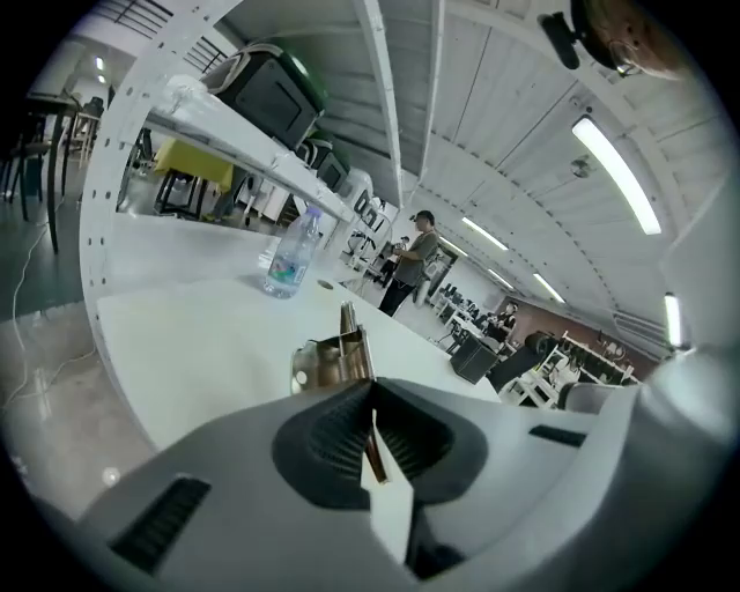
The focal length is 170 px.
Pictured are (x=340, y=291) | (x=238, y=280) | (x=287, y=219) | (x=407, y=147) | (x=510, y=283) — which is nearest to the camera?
(x=238, y=280)

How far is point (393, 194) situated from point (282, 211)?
249.0 cm

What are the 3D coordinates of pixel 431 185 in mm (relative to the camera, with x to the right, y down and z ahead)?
(1319, -2374, 3291)

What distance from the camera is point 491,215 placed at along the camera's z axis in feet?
9.323

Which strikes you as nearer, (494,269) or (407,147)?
(407,147)

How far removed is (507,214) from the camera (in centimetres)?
247.1

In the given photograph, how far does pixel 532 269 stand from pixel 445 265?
7.441 feet

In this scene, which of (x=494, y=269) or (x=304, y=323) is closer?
(x=304, y=323)

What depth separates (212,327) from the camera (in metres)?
0.173

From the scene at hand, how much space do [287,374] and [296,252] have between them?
204 mm

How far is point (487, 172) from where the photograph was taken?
192.7 cm

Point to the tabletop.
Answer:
(207, 334)

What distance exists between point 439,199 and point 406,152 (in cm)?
300.2

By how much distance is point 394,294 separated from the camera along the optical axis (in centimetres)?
206.5

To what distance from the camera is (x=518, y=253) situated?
3.333 m

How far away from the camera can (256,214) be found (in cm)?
264.1

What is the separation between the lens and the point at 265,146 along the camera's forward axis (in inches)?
8.82

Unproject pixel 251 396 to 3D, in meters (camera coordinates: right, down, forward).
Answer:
(-0.118, 0.100, 0.138)
